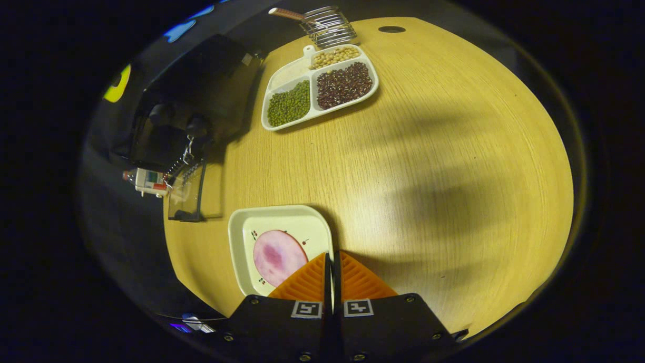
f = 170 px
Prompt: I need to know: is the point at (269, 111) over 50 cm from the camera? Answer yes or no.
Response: No

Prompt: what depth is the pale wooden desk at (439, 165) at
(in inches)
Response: 4.6

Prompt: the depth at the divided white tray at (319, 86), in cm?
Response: 17.6

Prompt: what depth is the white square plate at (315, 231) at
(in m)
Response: 0.156

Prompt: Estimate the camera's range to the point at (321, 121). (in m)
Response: 0.179

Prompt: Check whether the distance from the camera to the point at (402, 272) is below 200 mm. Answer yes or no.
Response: Yes

